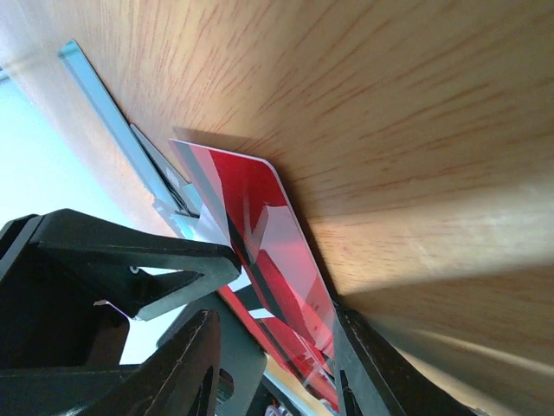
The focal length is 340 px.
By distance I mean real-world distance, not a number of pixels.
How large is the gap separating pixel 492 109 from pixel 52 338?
6.31 inches

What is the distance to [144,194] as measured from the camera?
0.26 meters

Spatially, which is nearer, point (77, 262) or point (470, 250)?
point (470, 250)

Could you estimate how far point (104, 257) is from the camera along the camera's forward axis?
0.423 feet

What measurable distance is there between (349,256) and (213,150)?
45 mm

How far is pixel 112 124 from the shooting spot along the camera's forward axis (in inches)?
6.65

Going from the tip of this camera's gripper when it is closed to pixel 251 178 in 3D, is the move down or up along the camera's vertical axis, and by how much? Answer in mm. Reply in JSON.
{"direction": "up", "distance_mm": 40}

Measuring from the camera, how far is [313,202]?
7.0cm

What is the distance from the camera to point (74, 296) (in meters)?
0.15

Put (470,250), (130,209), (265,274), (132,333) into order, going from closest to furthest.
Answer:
(470,250) < (265,274) < (130,209) < (132,333)

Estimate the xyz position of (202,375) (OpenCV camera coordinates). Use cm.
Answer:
(-1.7, 4.1, 8.2)

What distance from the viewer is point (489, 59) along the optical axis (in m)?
0.03

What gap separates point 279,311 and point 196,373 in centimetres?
7.7

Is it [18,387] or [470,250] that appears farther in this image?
[18,387]

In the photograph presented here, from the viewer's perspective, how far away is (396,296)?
2.72 inches

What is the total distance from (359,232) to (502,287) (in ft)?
0.08

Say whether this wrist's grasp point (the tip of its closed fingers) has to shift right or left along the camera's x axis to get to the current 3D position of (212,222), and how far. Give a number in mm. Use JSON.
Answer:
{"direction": "left", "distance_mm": 26}

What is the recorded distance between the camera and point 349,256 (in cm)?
7.3

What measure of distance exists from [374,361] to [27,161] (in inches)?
33.90

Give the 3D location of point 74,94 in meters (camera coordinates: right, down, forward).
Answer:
(-0.124, -0.069, 0.209)

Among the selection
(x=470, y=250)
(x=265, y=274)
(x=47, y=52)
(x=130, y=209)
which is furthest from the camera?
(x=130, y=209)

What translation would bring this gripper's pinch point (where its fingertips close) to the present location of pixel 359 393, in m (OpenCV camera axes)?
(0.018, 0.006, -0.023)

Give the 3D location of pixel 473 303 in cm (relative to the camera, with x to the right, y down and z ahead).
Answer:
(3.1, 1.5, 5.3)

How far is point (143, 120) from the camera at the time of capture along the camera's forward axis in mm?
127

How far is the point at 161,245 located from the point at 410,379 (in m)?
0.10

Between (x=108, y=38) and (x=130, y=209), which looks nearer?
(x=108, y=38)

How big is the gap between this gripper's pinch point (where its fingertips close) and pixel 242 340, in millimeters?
256
